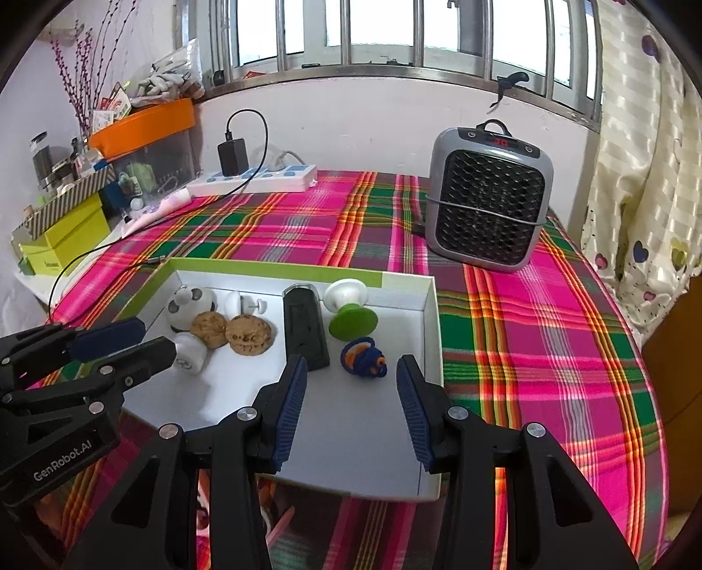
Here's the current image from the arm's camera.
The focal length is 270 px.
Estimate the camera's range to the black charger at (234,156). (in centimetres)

Roughly 40.2 centimetres from the viewpoint.

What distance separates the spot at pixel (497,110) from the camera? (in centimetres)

Close to 37.4 centimetres.

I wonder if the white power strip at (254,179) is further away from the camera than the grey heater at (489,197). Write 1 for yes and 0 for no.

1

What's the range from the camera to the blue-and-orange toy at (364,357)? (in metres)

0.160 metres from the camera.

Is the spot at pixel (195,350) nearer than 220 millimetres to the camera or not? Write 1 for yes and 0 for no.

1

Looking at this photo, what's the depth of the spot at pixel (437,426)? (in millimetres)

Close to 71 millimetres.

